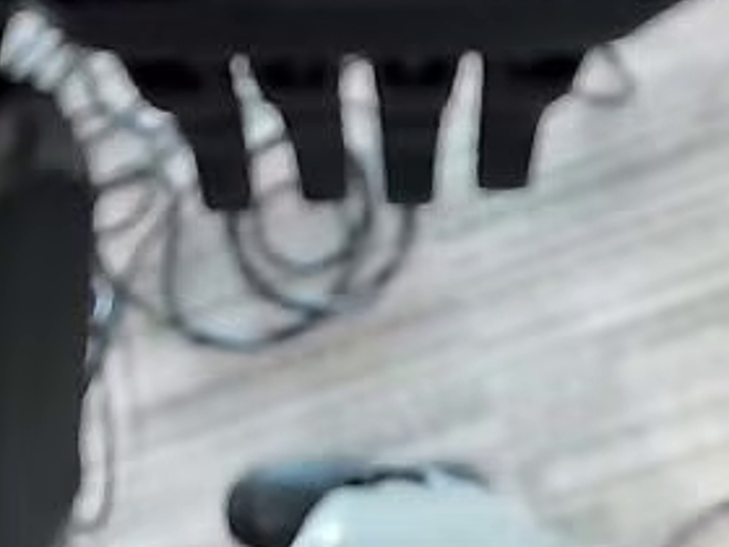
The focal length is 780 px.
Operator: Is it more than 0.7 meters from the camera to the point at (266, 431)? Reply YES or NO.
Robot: NO
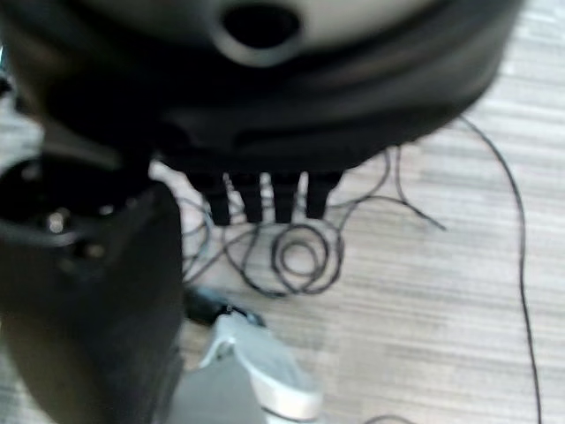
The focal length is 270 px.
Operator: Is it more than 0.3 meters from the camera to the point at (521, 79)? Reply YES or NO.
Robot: YES
